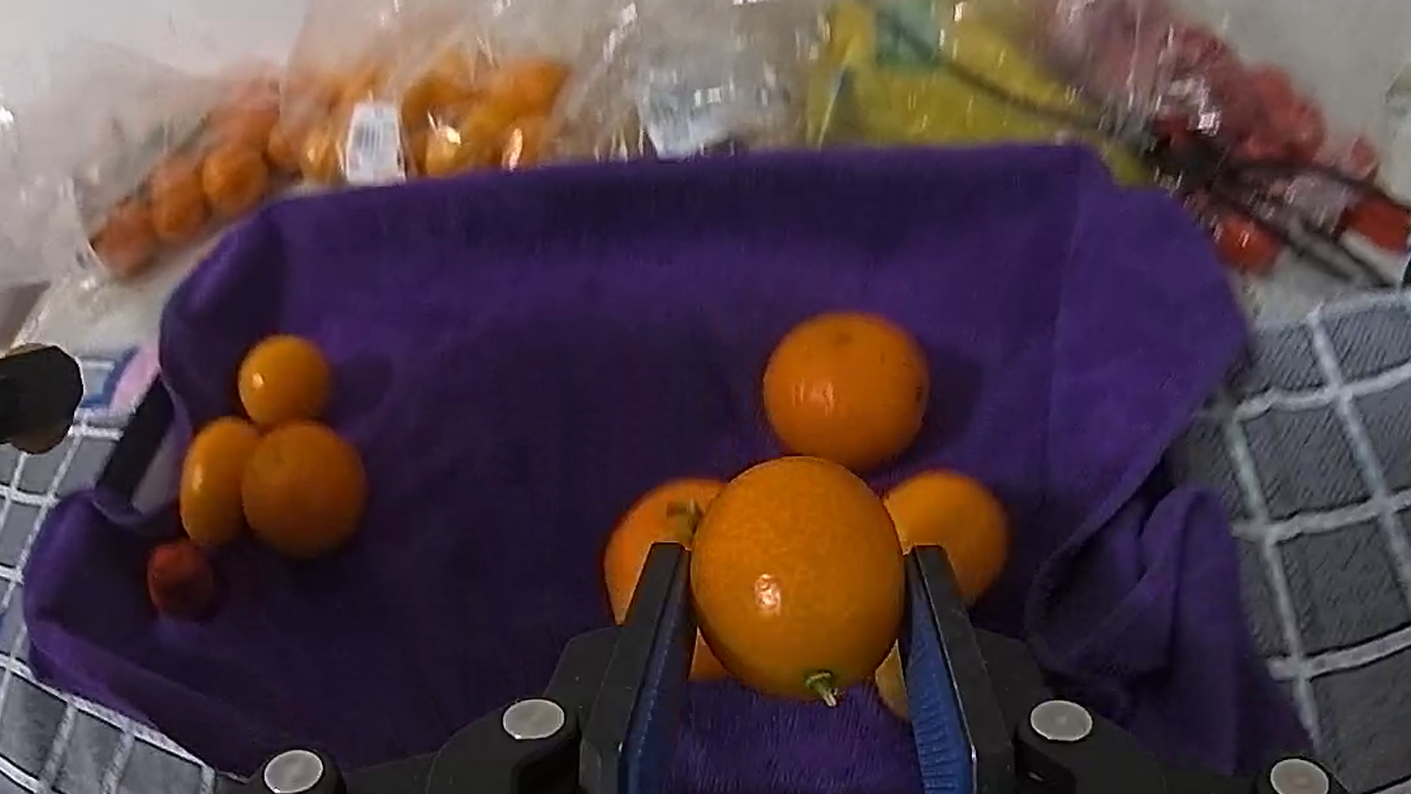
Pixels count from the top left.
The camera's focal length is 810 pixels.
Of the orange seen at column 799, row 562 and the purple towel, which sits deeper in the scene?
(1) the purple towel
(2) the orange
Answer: 1
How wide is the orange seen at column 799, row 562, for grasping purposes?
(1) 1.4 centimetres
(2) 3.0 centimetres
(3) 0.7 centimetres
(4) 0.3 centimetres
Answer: 2
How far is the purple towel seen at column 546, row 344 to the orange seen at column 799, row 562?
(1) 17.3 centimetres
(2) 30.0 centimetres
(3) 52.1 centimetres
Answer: 1
